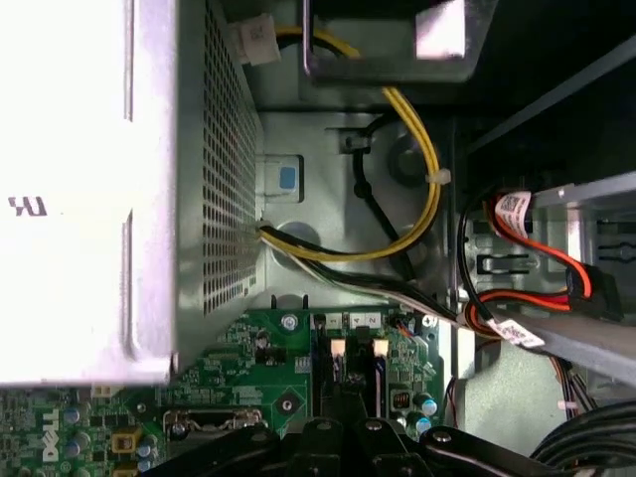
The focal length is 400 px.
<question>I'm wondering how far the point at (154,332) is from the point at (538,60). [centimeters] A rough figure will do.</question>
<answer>16</answer>
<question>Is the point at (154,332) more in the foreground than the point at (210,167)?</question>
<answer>Yes</answer>
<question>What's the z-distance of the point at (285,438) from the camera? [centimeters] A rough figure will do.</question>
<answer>10</answer>
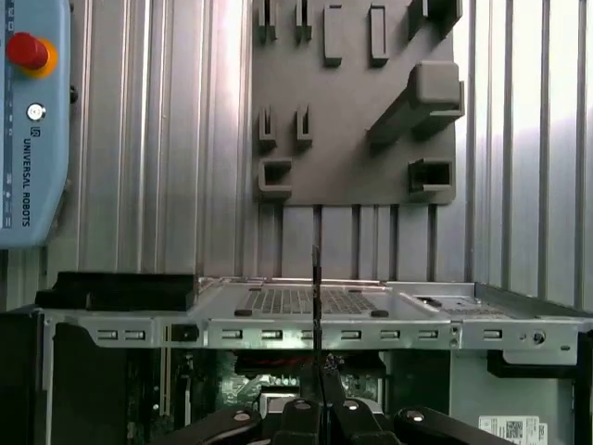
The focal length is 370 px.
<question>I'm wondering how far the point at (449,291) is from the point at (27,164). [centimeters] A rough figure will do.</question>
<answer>42</answer>
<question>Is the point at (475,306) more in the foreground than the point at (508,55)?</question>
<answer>Yes</answer>
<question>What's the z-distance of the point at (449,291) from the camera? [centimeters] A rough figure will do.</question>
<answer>37</answer>
